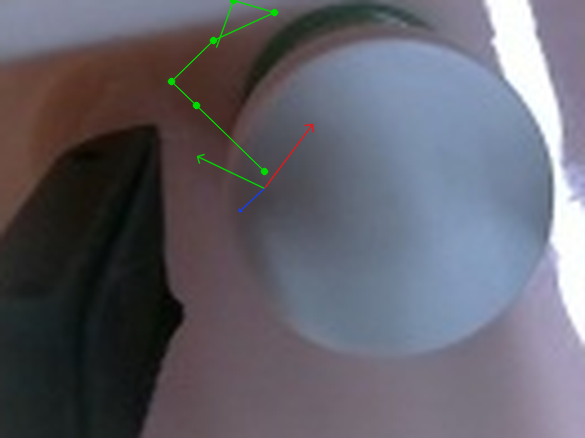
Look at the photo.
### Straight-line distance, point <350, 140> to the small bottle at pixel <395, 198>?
roughly 9 millimeters

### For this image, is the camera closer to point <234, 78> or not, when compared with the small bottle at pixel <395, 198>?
no

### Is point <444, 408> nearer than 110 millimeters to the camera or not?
no

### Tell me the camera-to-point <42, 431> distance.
roughly 74 millimeters

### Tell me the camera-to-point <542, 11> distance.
roughly 166 millimeters

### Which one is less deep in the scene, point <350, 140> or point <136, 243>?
point <136, 243>

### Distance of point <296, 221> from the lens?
roughly 119 millimeters

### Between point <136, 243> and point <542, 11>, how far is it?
roughly 102 millimeters

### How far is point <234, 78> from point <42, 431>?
roughly 104 millimeters

